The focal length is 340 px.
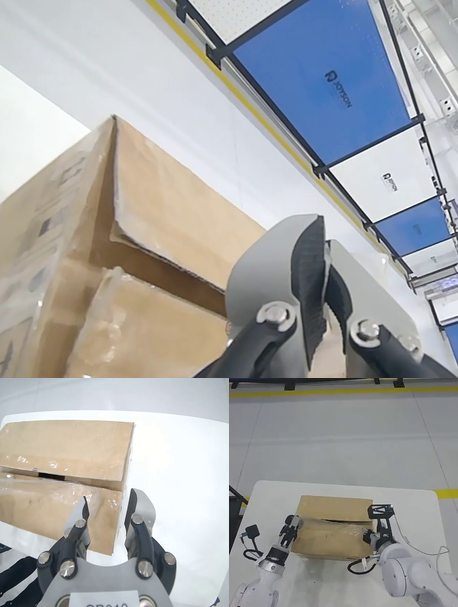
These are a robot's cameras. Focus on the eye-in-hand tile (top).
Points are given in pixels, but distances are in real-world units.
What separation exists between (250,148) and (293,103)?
0.719 meters

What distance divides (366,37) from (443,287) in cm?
573.3

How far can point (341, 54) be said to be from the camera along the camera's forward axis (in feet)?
8.148

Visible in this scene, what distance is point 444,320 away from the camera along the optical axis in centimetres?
603.7

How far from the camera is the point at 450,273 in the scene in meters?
5.456

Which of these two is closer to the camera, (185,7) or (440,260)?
(185,7)

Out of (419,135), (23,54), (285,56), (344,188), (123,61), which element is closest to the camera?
(23,54)

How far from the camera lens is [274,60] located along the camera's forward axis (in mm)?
2555

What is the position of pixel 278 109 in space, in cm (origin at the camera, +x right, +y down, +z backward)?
(40.1, -65.7, -288.9)

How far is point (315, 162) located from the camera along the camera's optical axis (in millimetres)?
3403

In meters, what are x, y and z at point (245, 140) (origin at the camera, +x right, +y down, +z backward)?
(0.115, -0.333, -2.405)

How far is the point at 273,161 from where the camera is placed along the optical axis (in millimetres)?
2655

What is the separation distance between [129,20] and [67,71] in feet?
2.061

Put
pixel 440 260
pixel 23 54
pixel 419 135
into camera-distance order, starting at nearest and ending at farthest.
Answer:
pixel 23 54 < pixel 419 135 < pixel 440 260

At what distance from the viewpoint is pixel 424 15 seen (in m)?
6.933

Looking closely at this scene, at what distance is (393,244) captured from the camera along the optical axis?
4760mm

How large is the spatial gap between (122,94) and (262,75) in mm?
1336

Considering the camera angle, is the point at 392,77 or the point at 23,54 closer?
the point at 23,54

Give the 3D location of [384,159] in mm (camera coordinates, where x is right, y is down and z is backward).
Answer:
(1603, -349, -3337)

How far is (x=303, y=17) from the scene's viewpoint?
2297mm

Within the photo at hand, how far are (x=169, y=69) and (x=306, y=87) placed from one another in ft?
3.801

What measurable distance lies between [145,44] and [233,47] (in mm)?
768

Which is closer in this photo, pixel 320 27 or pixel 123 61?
pixel 123 61
